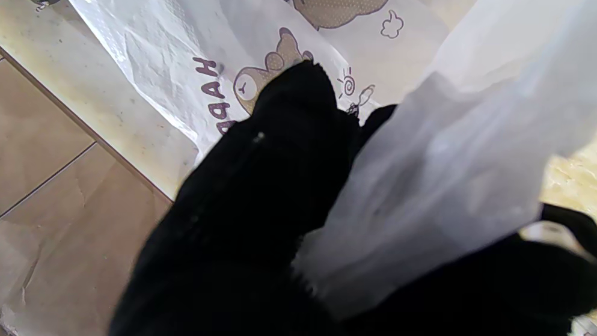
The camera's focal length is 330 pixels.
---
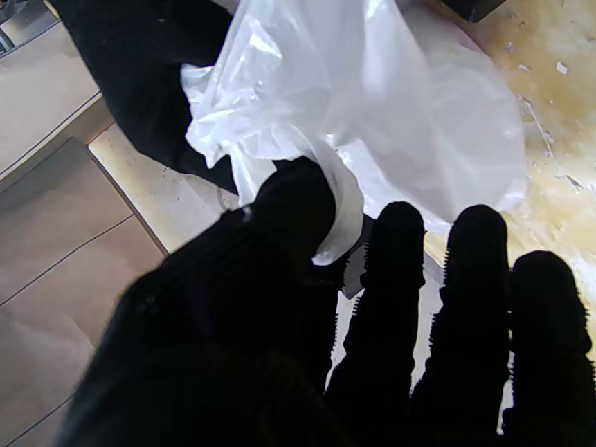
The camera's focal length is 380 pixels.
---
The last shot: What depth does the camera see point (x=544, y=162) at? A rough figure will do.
Point (x=544, y=162) has a depth from the camera of 0.23 m.
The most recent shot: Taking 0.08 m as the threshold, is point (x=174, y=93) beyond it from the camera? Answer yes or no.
Yes
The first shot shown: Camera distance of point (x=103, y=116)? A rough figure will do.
Seen from the camera, point (x=103, y=116) lies at a depth of 0.54 m.
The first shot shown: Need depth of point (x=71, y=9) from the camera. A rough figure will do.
Measured from the camera, point (x=71, y=9) is 0.61 m away.
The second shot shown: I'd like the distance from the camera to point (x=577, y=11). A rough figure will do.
The distance from the camera to point (x=577, y=11) is 0.15 m.
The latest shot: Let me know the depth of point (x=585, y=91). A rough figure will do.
Point (x=585, y=91) appears at a camera distance of 0.17 m.
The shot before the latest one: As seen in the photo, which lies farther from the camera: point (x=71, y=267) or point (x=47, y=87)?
Comparing how far point (x=71, y=267) and point (x=47, y=87) are from the camera, the farther is point (x=47, y=87).
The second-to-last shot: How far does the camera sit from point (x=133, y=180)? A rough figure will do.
In camera coordinates, point (x=133, y=180) has a depth of 0.51 m.
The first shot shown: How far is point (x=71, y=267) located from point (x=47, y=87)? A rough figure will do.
From point (x=71, y=267) to point (x=47, y=87) it is 0.29 m.
